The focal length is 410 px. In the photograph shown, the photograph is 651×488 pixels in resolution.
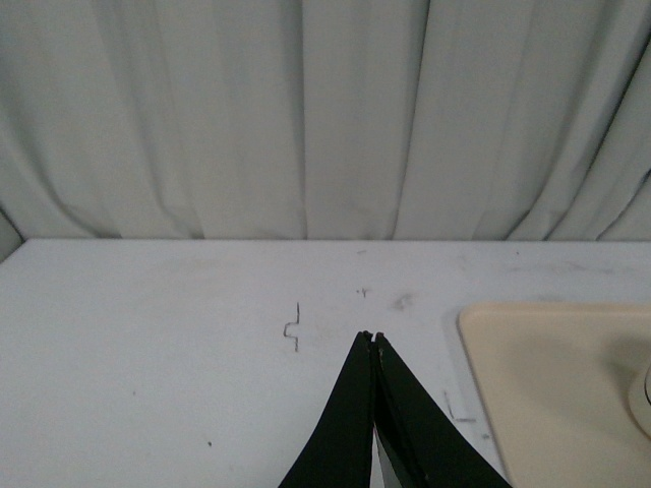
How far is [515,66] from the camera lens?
16.15 inches

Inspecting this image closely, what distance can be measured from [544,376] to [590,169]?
271 millimetres

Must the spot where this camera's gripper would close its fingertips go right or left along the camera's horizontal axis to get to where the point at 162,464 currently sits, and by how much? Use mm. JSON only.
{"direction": "left", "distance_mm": 137}

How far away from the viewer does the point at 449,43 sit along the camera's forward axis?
394 millimetres

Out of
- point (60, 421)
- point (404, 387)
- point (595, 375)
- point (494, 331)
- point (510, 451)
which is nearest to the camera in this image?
point (404, 387)

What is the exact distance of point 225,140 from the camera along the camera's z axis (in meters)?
0.468

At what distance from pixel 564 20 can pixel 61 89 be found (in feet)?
1.716

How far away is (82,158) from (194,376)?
311mm

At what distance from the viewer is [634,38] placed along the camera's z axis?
1.301ft

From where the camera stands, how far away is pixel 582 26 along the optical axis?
39.8 centimetres

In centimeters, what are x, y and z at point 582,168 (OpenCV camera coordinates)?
(31.5, -10.0, 49.2)

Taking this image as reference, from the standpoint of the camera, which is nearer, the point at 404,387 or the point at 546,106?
the point at 404,387

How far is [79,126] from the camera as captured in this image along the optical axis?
1.502 ft

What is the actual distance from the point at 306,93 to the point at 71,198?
35.3 centimetres

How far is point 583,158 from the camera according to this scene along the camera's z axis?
48.3cm

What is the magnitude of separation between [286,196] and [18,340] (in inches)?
13.22

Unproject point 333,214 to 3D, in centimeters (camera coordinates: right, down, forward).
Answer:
(1.1, -4.8, 53.9)

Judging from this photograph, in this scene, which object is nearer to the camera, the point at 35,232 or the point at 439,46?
the point at 439,46

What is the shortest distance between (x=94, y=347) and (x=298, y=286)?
0.229 m

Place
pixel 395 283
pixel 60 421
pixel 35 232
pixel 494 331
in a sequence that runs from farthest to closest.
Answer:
pixel 35 232 → pixel 395 283 → pixel 494 331 → pixel 60 421

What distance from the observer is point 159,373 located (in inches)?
15.41

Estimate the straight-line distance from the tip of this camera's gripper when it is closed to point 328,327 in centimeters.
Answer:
34.2

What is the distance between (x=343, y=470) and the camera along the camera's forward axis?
0.198ft

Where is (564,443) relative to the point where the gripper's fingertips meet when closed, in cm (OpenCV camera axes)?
(18.5, 13.6, 22.4)

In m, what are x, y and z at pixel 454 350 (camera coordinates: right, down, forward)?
(0.131, 0.102, 0.410)

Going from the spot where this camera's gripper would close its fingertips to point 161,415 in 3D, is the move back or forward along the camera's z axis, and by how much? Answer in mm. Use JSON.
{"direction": "forward", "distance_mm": 252}
